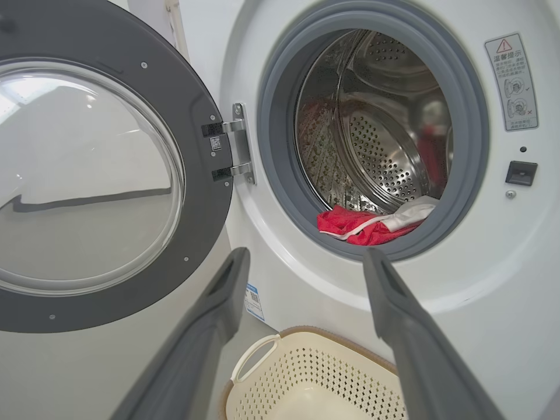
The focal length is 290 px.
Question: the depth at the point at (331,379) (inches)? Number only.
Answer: 20.4

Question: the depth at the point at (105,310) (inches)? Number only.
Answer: 16.7

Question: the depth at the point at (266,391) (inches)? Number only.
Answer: 19.1

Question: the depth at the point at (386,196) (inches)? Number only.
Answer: 28.1

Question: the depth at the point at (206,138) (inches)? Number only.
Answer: 17.8

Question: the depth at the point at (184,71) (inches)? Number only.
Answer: 16.3

